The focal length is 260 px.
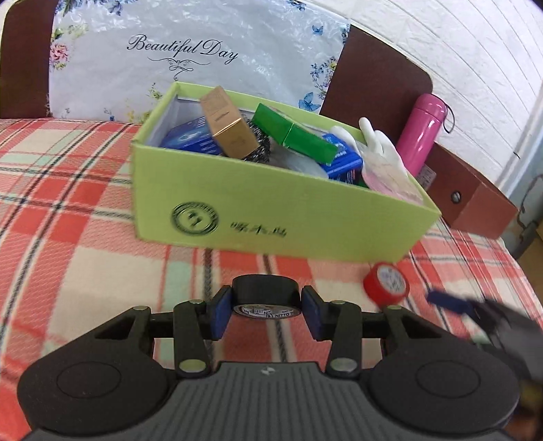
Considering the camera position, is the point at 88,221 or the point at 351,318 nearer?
the point at 351,318

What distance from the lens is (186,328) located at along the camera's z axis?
78 mm

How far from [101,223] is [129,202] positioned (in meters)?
0.037

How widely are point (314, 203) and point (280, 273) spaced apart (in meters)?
0.066

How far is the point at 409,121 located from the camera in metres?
0.398

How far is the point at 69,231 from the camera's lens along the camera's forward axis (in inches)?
6.59

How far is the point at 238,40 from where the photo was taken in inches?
12.09

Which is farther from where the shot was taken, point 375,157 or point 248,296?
point 375,157

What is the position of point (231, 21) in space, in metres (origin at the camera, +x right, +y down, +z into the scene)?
(-0.057, -0.289, 0.286)

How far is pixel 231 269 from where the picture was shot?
0.198 metres

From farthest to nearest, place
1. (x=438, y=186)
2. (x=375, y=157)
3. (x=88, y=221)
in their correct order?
(x=438, y=186) → (x=375, y=157) → (x=88, y=221)

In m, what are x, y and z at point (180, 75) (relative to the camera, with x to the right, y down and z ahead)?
(-0.138, -0.222, 0.328)

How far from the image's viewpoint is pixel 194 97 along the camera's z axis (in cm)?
25.9

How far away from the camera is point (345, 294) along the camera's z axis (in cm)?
21.7

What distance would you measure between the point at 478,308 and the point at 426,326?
0.160m

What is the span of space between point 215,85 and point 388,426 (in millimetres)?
416

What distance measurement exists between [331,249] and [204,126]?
16.5 centimetres

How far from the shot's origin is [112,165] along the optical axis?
0.246 m

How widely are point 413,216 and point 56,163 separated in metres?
0.391

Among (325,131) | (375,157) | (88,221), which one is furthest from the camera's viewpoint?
(325,131)

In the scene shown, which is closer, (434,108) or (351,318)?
(351,318)

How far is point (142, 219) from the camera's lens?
0.174m

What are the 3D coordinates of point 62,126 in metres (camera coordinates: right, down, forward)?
(-0.326, -0.152, 0.282)
